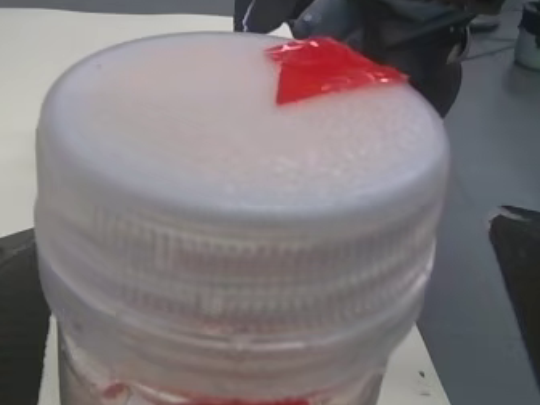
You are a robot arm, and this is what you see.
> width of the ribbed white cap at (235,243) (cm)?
4.0 centimeters
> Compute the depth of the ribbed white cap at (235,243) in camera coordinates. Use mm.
56 millimeters
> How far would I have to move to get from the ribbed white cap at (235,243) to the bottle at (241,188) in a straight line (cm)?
0.5 centimeters
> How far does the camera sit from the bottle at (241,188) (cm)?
5.7 centimeters
